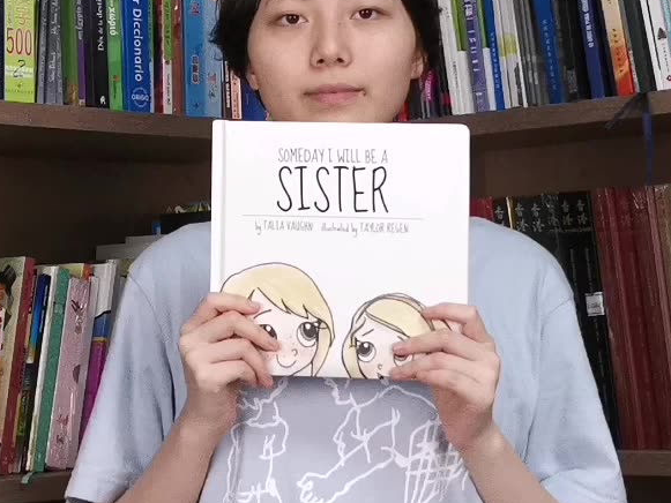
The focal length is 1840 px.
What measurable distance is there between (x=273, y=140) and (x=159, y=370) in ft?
0.95

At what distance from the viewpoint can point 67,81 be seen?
7.32 feet

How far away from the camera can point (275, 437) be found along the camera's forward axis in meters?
1.68

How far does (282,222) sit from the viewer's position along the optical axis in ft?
5.22

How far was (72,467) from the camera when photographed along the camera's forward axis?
2175 mm

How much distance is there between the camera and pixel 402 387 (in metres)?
1.69

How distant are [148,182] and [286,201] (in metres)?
1.11

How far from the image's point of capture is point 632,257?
2.24 metres

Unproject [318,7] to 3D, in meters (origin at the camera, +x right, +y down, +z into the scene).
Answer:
(-0.02, -0.24, 1.78)

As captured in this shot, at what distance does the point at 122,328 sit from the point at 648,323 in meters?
0.72

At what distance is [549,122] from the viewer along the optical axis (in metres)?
2.30

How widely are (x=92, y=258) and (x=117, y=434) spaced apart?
0.86 meters

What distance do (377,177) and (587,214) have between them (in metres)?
0.73

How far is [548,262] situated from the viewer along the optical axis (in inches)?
70.2

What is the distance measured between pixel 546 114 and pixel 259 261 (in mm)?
796

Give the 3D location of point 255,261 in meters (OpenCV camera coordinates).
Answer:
(-0.07, 0.01, 1.59)

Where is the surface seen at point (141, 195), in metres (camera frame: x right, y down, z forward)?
(-0.28, -0.08, 2.67)

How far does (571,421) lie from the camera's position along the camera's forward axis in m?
1.71
